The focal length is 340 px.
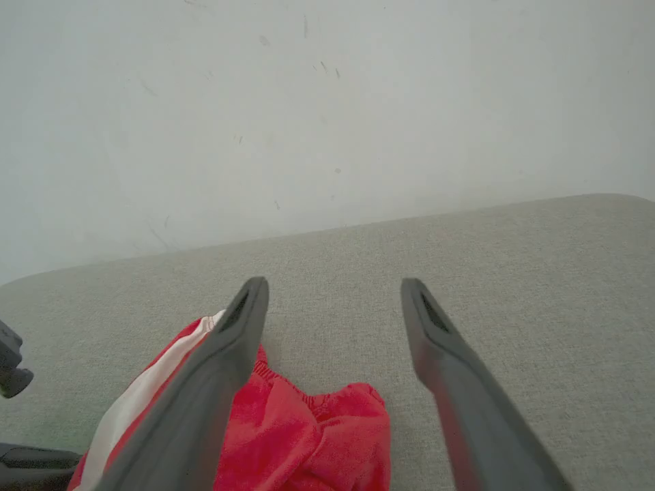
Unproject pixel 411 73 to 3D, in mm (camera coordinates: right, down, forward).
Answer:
(125, -258, 499)

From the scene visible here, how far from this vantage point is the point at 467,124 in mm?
536

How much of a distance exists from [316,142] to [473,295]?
14.52 inches

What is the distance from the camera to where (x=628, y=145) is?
540mm

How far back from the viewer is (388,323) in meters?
0.30

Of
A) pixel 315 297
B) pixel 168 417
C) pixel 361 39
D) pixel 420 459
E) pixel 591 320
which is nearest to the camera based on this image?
pixel 168 417

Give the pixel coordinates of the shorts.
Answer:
[305,436]

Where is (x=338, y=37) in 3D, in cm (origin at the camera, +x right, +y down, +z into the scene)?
(1.5, -29.9, 47.7)

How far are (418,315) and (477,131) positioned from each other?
0.54 meters

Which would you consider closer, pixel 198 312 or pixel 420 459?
pixel 420 459

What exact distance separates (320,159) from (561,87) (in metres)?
0.39

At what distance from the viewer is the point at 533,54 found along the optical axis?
0.47 meters

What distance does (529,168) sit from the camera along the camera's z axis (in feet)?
1.88

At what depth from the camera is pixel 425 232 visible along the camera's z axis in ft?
1.42

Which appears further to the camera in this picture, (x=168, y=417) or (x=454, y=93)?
(x=454, y=93)

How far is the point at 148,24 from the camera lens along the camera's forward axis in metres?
0.48

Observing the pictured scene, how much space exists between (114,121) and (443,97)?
0.54m

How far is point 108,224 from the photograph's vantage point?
67.7 centimetres
